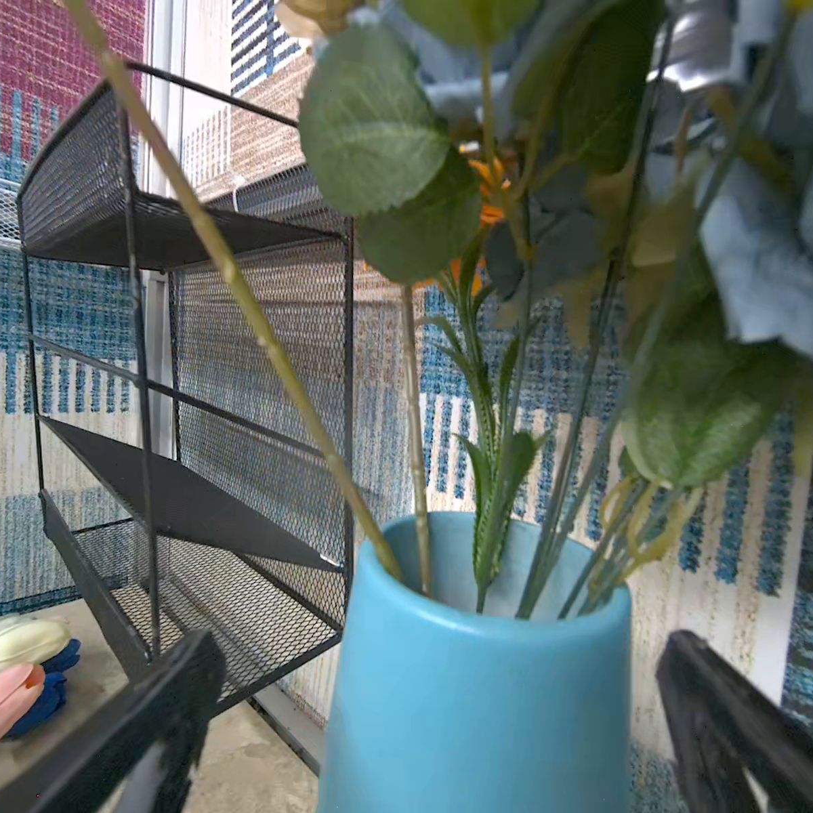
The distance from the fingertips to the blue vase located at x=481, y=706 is 1.2 cm.
